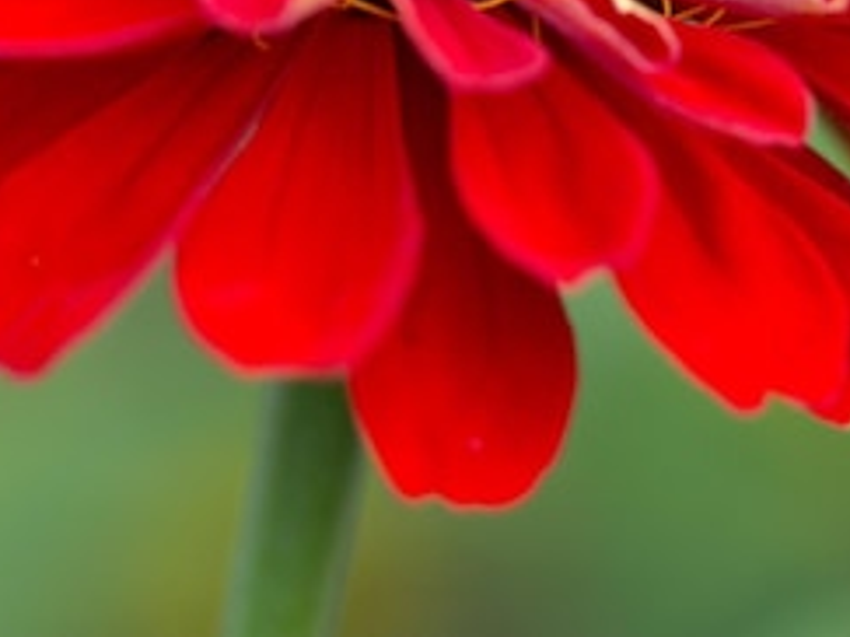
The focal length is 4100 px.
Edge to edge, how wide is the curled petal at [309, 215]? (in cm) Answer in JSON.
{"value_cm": 1.1}
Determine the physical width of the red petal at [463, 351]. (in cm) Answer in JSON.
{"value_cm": 1.1}
